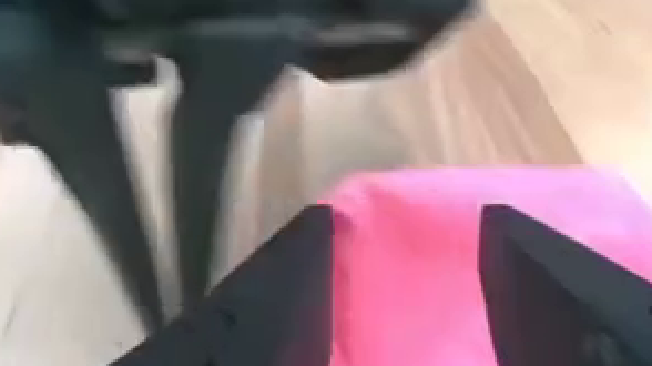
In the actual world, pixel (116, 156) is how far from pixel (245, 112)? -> Measured point to point, pixel (116, 156) and pixel (245, 112) are 0.033 m apart.
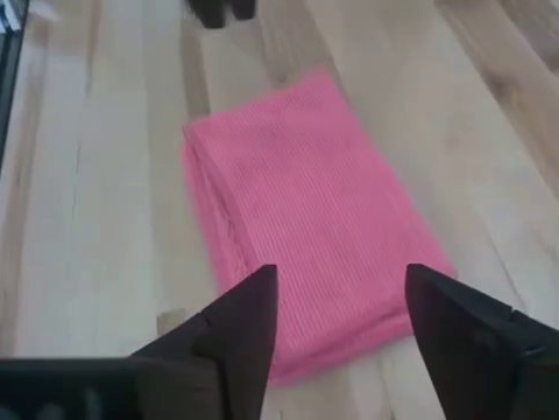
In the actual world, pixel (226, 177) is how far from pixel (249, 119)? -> Measured point to point, pixel (226, 177) and pixel (249, 119) are 0.040 m apart.
